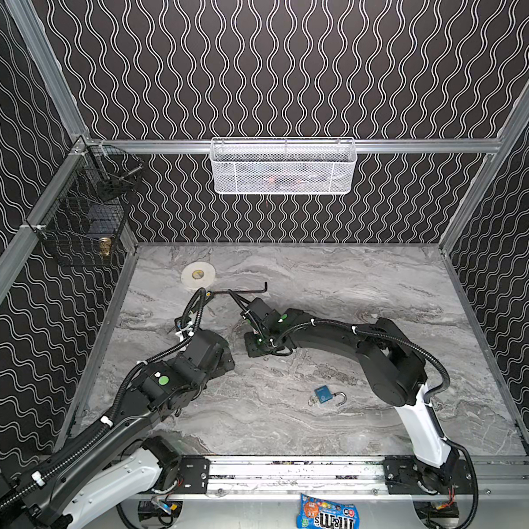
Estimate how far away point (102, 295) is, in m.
1.075
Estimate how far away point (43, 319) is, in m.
0.798
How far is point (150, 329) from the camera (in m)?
0.997
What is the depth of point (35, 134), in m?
0.762
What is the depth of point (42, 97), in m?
0.800
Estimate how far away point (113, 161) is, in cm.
100.2
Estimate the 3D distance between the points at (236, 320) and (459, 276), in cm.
82.1
